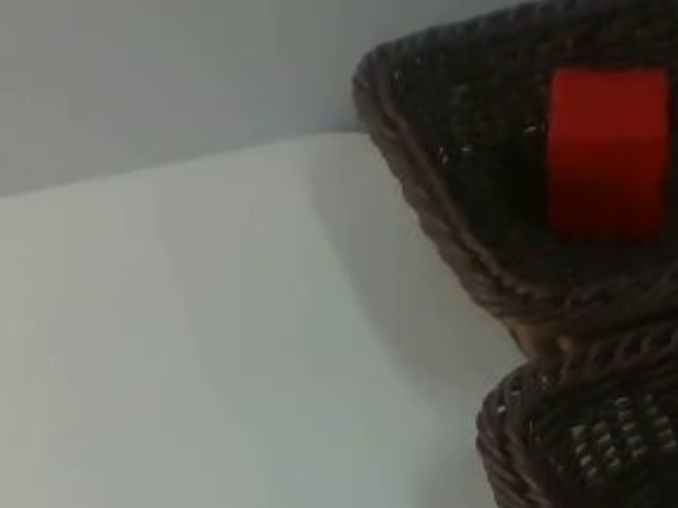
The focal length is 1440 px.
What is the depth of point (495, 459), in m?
0.48
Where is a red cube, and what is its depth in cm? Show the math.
Location: (606, 149)
Opposite edges: (607, 69), (607, 236)
Apparent size = 236 − 69 = 167 px
Physical size ≈ 6.9 cm
Depth = focal length × physical size ÷ apparent size = 1440 × 6.9 ÷ 167 = 59.5 cm
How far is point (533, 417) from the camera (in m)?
0.50
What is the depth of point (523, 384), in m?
0.50
